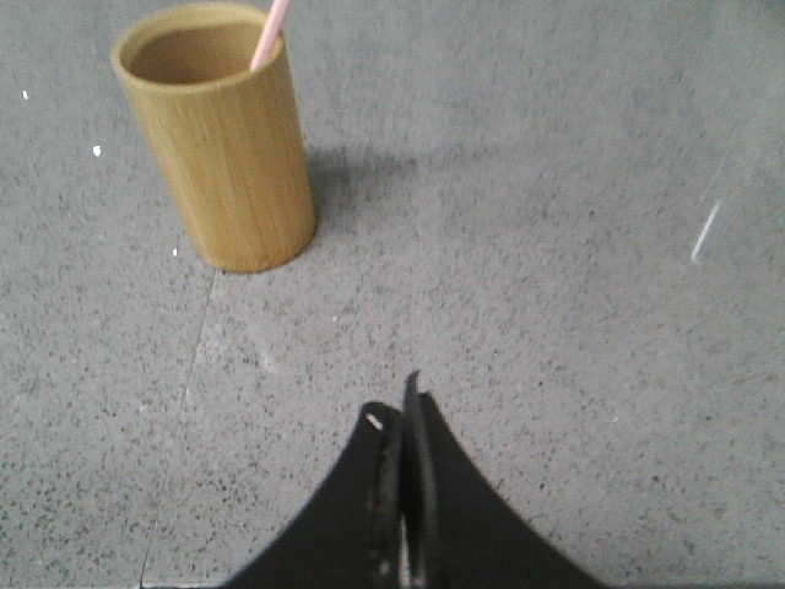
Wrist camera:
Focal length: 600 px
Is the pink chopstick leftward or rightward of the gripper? left
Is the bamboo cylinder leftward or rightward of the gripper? left
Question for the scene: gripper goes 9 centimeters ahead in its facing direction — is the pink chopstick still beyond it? yes
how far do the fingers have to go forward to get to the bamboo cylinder 19.3 centimeters
